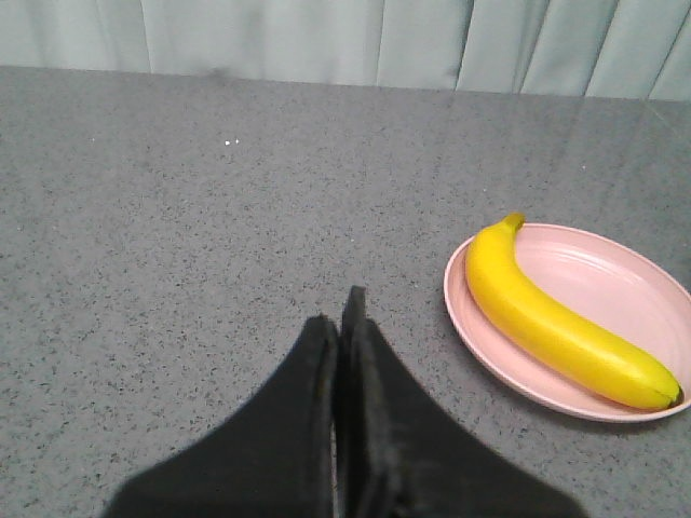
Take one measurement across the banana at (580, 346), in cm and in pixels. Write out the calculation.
Real size: about 16.7 cm
Edges: (476, 235), (637, 407)
Apparent size = sqrt((637 - 476)^2 + (407 - 235)^2) = 236 px
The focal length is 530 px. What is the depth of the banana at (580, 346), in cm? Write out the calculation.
Distance = focal length * real size / apparent size = 530 * 16.7 / 236 = 37.5 cm
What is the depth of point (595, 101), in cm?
76.1
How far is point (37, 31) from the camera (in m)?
0.715
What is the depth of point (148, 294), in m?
0.429
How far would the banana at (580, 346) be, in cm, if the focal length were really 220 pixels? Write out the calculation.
Distance = focal length * real size / apparent size = 220 * 16.7 / 236 = 15.6 cm
